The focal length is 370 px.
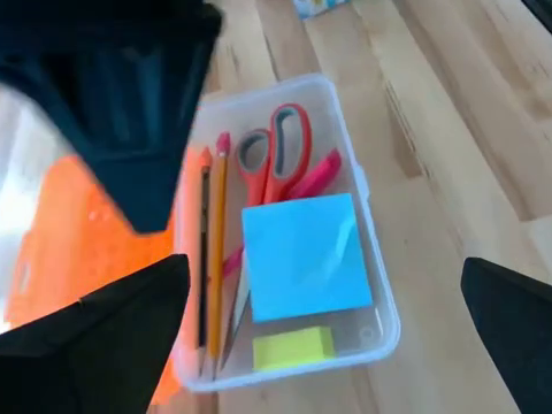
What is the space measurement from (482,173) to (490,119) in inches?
1.93

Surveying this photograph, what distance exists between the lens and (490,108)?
27.6cm

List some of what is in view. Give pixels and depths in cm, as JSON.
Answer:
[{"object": "pink pen", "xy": [323, 173], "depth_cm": 27.6}, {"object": "light-blue notepad", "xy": [304, 253], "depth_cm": 24.5}, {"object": "yellow block", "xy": [292, 346], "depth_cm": 23.1}]

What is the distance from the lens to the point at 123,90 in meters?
0.09

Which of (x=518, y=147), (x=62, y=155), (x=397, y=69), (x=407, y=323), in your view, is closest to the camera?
(x=407, y=323)

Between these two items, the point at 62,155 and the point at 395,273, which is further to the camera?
the point at 62,155

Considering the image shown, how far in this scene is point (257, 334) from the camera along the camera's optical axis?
0.827 feet

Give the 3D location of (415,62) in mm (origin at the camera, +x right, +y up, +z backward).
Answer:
(124, 128, -322)

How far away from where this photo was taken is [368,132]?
0.993 feet

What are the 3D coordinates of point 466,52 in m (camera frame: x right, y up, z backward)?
(0.163, 0.133, -0.309)

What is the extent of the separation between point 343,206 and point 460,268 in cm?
8.5

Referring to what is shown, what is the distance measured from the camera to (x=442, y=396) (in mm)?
203

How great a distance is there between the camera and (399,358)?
0.22 m

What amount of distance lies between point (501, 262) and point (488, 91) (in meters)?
0.14

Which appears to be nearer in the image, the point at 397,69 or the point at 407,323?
the point at 407,323

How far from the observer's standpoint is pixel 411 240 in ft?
0.82

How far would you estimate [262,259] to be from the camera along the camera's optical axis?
0.25 m

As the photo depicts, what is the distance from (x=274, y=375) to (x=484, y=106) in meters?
0.25
